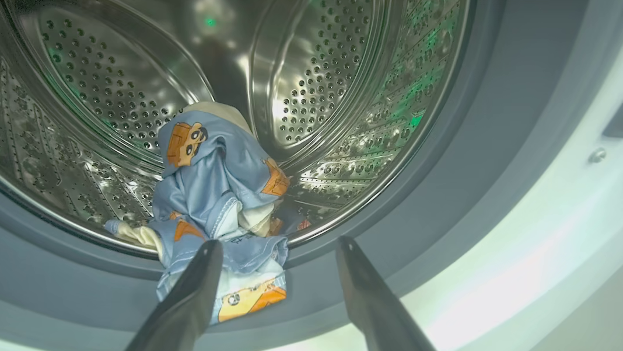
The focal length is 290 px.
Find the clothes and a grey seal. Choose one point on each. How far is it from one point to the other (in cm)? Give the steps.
Clothes: at (217, 188), depth ≈ 23.9 cm
Grey seal: at (0, 271), depth ≈ 14.9 cm
Offset in the image plane ≈ 10.7 cm
Depth offset = 23.9 − 14.9 = 9.0 cm
Straight-line distance = √(offset in the image plane² + depth offset²) = √(10.7² + 9.0²) = 14.0 cm
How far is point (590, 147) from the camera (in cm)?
14.0
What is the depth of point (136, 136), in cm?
46.4
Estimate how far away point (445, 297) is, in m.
0.20
